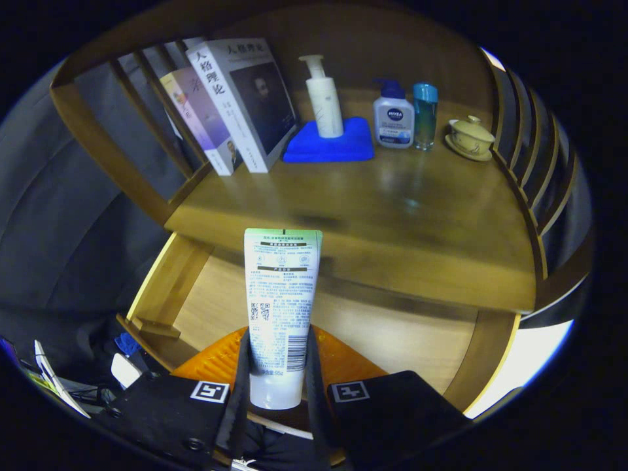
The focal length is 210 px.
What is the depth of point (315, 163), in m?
0.301
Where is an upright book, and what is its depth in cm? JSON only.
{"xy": [245, 99], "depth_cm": 21.4}
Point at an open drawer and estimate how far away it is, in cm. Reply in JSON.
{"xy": [366, 320], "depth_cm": 26.8}
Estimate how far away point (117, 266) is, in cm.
64.9
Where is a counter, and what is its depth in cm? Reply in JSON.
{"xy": [383, 203], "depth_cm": 22.7}
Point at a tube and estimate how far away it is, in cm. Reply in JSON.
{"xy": [278, 314], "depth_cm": 10.8}
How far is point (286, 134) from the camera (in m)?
0.323
